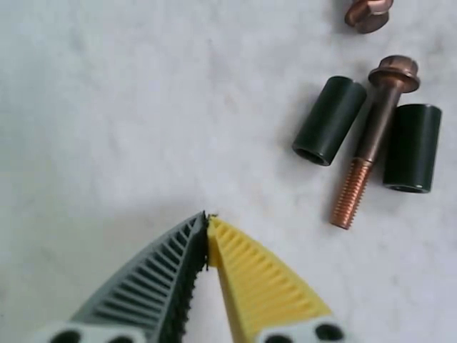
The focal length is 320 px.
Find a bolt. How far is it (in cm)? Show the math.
Location: (367, 16)
Edges: (345, 16), (388, 16)
Apparent span = 388 - 345 = 43 px
Real span ≈ 1.8 cm
Distance = focal length · real span / apparent span = 320 · 1.8 / 43 = 13.4 cm
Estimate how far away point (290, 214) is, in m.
0.137
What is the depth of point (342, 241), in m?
0.134
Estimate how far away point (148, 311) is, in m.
0.083
